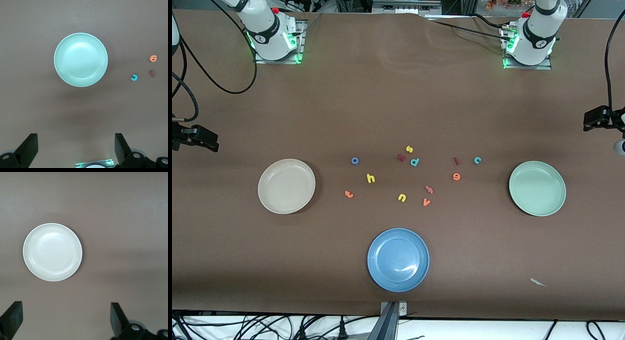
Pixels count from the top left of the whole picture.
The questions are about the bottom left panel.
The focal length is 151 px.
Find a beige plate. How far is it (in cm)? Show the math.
Pixel: (52, 252)
Edges: (22, 252), (82, 252)
Size in pixels = 82 - 22 = 60 px
True size: about 20.0 cm
Depth = focal length * true size / size in pixels = 151 * 20.0 / 60 = 50.3 cm
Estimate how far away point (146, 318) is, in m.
0.567
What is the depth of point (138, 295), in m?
0.552
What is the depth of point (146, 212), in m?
0.502
